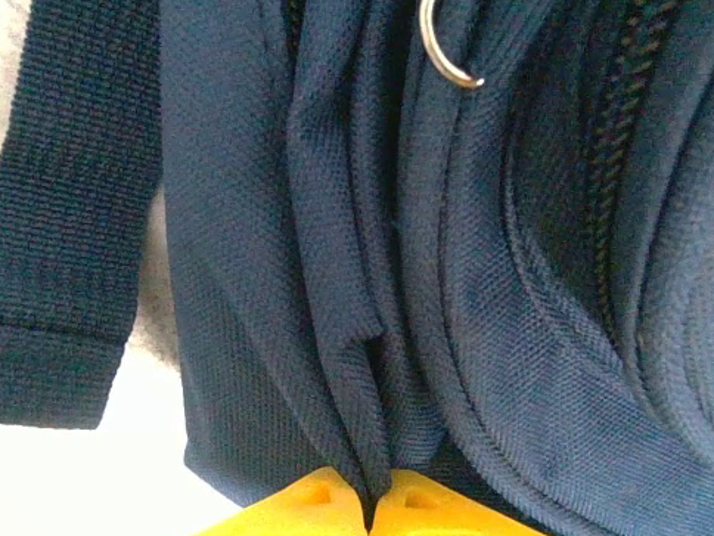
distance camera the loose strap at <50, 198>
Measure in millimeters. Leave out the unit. 95
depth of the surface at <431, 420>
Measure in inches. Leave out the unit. 3.7
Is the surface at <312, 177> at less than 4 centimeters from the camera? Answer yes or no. no
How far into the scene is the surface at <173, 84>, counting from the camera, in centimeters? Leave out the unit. 8.7
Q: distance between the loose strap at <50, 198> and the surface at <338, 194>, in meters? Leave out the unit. 0.049
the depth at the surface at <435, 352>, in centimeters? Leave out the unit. 8.8
